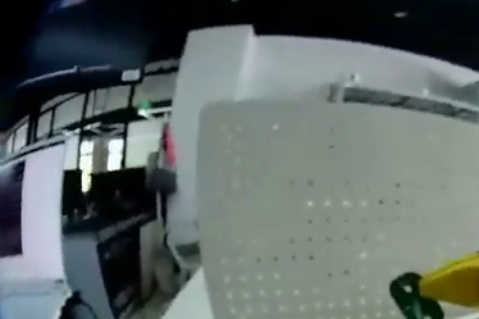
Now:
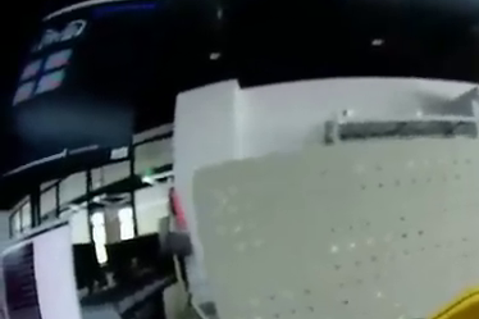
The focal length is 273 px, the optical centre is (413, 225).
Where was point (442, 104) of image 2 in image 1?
[450, 88]
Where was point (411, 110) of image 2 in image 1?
[418, 87]
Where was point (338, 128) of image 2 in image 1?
[343, 91]
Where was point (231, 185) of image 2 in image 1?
[239, 124]
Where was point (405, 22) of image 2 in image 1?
[432, 1]
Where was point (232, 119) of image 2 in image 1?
[240, 64]
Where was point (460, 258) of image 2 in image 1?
[445, 236]
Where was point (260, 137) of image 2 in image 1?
[264, 87]
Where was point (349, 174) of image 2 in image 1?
[356, 134]
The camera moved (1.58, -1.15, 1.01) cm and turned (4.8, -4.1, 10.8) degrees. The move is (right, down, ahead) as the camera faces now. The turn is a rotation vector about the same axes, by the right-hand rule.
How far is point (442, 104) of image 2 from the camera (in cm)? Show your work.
Match in image 1: (450, 88)
Lens distortion: too large to triangulate
Estimated depth ≈ 305.0 cm
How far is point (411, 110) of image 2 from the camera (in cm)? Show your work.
Match in image 1: (418, 87)
Lens distortion: too large to triangulate
Estimated depth ≈ 292.6 cm
